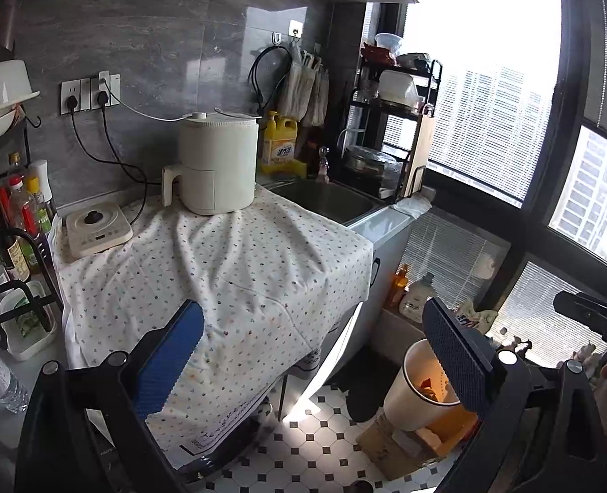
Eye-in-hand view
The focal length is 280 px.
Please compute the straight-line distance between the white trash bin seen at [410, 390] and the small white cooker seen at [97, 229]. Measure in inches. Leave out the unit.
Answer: 34.8
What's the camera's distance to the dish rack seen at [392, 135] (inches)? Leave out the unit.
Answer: 44.8
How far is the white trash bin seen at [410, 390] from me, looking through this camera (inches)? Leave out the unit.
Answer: 23.8
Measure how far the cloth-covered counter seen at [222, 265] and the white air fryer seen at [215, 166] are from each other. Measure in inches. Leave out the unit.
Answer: 10.1
